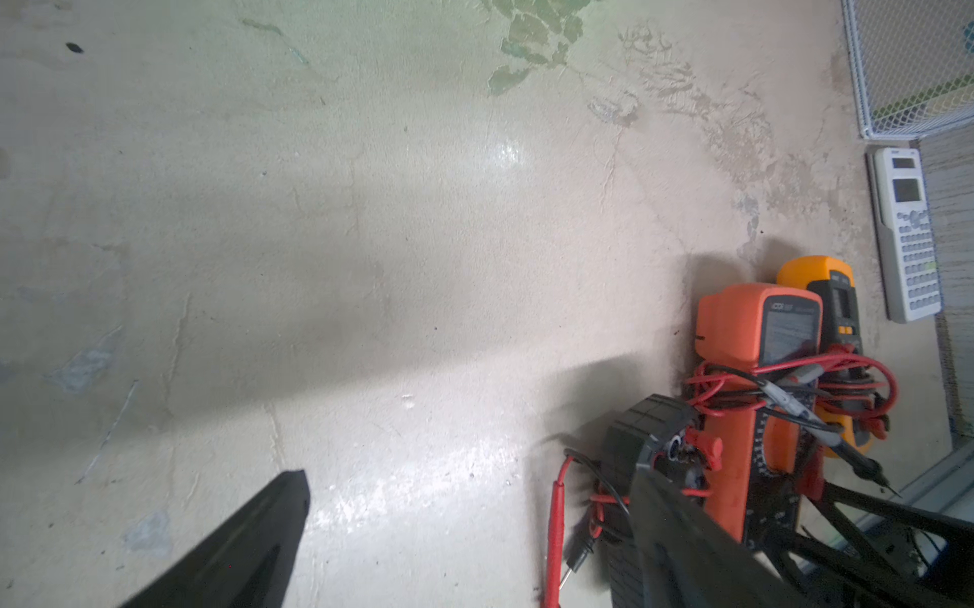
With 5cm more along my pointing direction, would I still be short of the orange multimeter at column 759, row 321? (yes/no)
yes
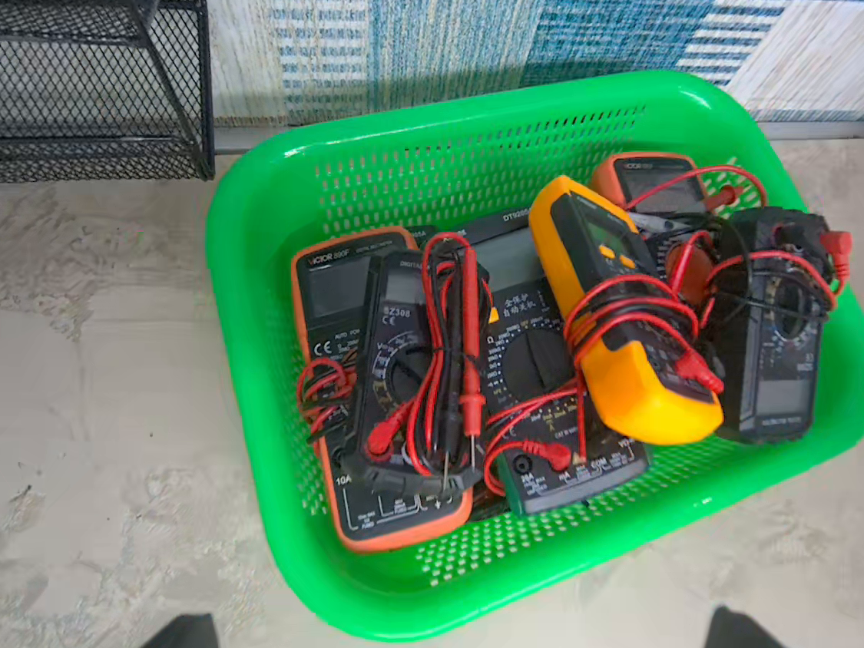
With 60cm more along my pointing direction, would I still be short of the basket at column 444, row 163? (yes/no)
no
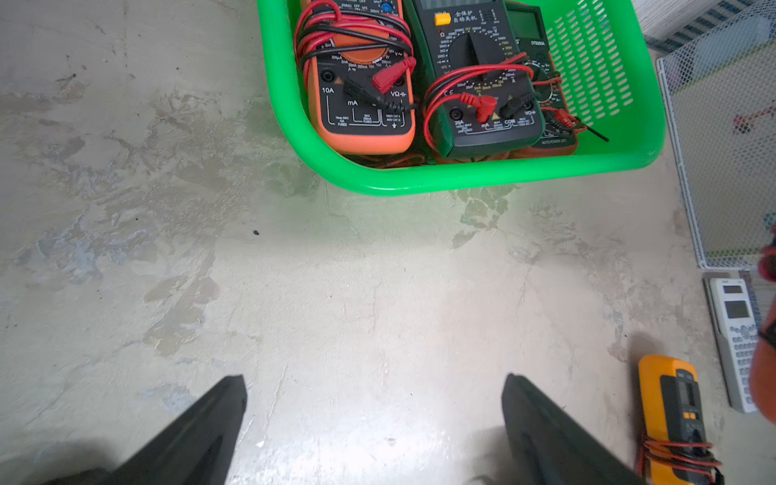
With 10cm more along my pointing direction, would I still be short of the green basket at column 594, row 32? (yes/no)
yes
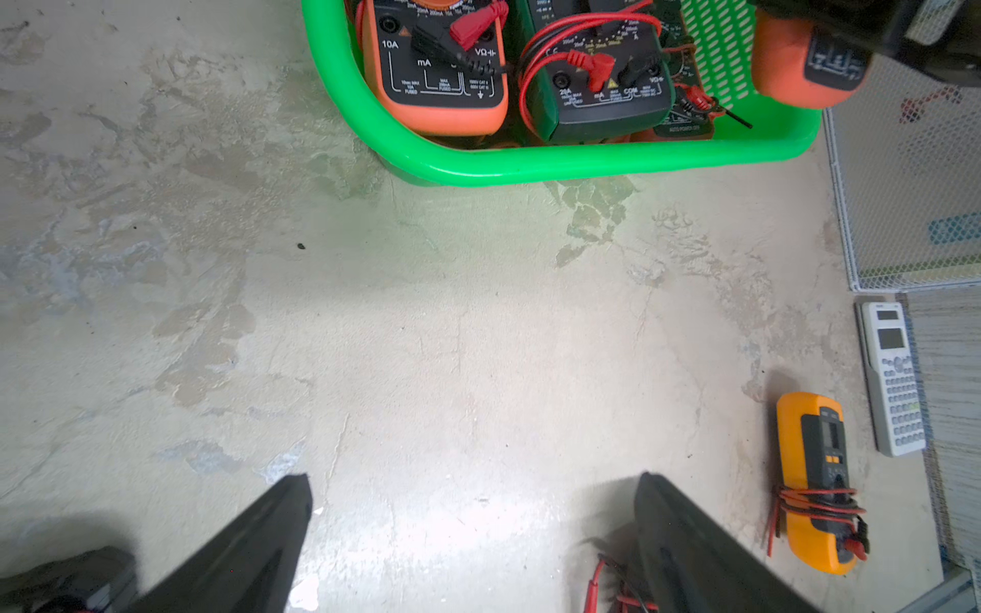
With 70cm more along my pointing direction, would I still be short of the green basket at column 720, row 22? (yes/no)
no
